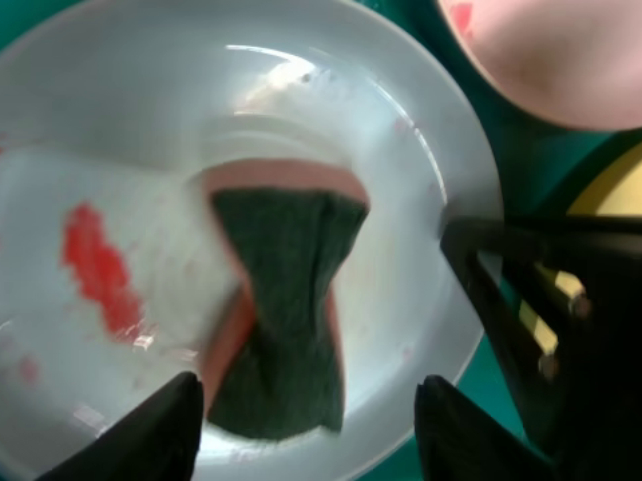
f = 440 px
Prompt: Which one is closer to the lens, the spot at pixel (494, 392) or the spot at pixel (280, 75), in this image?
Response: The spot at pixel (280, 75) is in front.

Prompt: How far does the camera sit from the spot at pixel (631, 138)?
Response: Somewhere near 18.4 centimetres.

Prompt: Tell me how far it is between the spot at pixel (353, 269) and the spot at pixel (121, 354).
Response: About 9.0 centimetres.

